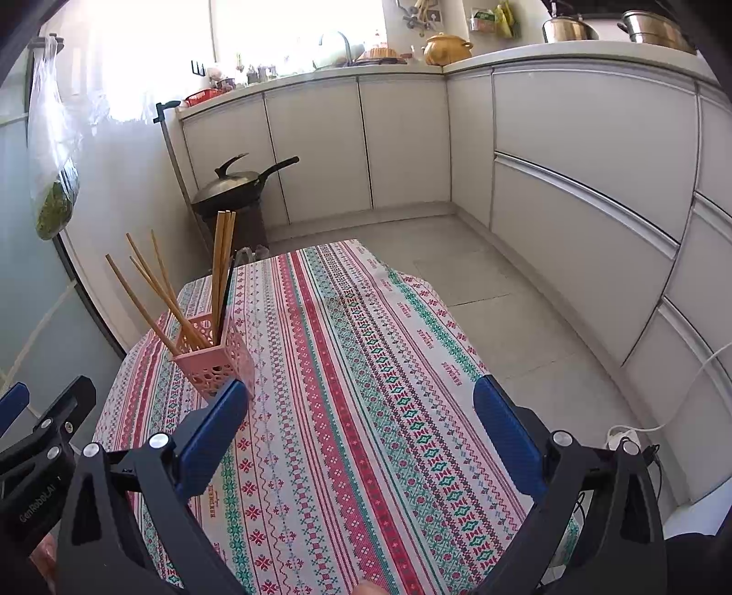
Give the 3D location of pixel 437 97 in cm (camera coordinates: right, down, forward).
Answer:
(34.9, -93.3, 100.3)

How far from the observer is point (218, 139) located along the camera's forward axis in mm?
985

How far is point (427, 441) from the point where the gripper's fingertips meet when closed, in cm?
18.9

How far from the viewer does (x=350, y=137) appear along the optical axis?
109.1 centimetres

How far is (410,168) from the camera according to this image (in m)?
1.21

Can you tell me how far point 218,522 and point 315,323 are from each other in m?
0.32

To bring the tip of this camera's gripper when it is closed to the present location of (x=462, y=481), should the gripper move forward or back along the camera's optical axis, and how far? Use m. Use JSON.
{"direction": "forward", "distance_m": 0.093}

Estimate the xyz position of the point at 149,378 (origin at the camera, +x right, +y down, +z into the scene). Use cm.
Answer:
(-36.3, 13.0, 37.2)

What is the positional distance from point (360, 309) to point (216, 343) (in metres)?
0.24

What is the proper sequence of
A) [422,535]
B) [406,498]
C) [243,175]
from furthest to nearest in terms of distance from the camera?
1. [243,175]
2. [406,498]
3. [422,535]

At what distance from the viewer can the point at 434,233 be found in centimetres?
125.7

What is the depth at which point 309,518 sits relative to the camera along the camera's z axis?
8.29 inches

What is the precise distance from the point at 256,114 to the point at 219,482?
127.3 cm

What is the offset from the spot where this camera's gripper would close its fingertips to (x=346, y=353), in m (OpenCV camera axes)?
(-0.022, 0.033, 0.256)

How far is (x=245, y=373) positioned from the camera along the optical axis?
33.3cm

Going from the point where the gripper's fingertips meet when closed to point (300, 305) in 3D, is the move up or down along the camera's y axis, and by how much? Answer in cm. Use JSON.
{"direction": "up", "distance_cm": 3.2}

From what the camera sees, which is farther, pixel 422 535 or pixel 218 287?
pixel 218 287

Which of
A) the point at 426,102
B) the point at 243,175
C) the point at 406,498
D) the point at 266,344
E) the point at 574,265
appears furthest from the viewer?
the point at 426,102

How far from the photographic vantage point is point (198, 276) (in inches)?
41.91

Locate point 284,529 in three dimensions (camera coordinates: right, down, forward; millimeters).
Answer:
(-74, 220, 201)

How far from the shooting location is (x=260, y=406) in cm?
32.6

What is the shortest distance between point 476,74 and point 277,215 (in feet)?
3.55

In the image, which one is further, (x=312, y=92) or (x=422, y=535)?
(x=312, y=92)

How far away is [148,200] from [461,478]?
109.3 cm

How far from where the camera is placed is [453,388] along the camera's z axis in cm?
31.1

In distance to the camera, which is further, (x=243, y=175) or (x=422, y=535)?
(x=243, y=175)

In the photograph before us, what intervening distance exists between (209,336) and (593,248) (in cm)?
81.2
